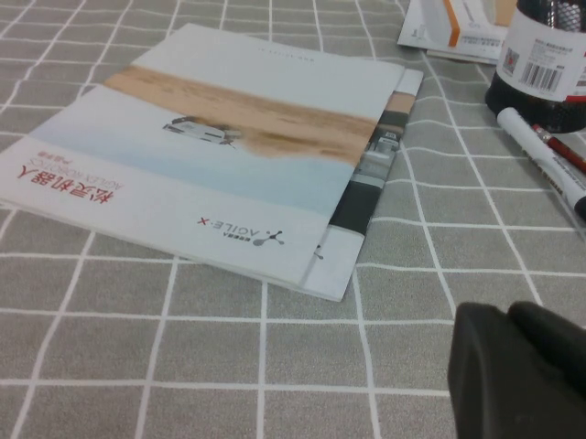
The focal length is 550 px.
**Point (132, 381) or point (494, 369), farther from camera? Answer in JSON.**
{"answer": "point (132, 381)"}

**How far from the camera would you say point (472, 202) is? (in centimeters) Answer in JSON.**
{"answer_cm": 35.9}

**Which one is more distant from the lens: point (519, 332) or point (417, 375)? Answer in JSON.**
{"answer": "point (417, 375)"}

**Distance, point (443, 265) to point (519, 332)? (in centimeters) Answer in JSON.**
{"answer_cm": 22.1}

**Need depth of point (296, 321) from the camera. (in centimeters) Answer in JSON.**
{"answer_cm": 27.7}

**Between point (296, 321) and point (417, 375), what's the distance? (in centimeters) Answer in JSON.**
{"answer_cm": 6.3}

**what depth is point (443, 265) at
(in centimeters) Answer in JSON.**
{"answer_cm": 31.3}

